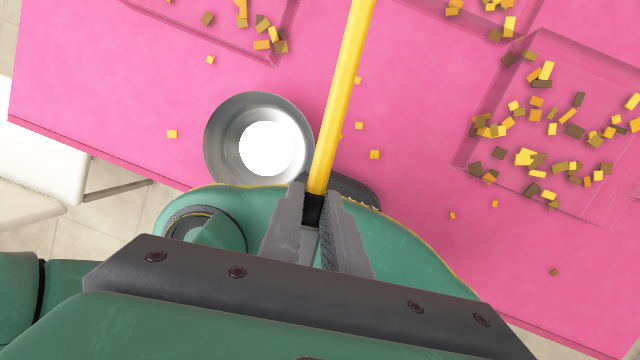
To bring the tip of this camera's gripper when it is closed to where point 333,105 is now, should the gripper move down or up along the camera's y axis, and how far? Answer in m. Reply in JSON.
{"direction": "up", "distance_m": 0.065}

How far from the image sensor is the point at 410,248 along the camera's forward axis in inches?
13.92

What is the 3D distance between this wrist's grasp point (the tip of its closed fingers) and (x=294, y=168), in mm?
571

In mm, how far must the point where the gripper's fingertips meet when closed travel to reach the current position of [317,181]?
21

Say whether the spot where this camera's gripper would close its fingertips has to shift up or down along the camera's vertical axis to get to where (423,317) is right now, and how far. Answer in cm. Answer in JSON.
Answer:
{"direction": "down", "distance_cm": 2.2}

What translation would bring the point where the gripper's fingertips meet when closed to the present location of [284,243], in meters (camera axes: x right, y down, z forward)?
(-0.009, 0.010, -0.085)

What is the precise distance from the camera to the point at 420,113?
0.715m

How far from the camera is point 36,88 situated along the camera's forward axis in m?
0.766

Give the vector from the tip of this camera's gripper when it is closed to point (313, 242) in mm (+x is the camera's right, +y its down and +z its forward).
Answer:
(1, 29, -13)

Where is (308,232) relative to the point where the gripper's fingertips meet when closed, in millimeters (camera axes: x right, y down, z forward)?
(-2, 21, -15)

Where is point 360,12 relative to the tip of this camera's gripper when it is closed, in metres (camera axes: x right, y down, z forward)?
(0.031, -0.117, -0.037)

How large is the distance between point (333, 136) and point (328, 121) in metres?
0.010

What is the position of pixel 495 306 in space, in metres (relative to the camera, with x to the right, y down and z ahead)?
(0.589, 0.425, 0.815)

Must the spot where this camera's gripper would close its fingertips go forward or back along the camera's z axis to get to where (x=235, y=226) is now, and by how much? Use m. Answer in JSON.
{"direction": "forward", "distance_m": 0.157}

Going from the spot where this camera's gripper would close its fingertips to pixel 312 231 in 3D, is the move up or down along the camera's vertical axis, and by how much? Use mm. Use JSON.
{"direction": "down", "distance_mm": 20}

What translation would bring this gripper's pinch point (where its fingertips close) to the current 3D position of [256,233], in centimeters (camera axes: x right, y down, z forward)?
(-8.8, 6.3, 17.2)

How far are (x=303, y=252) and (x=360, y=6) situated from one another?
0.163m

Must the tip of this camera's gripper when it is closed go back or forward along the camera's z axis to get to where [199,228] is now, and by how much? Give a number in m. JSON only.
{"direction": "forward", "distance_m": 0.175}

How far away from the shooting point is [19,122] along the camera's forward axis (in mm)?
783
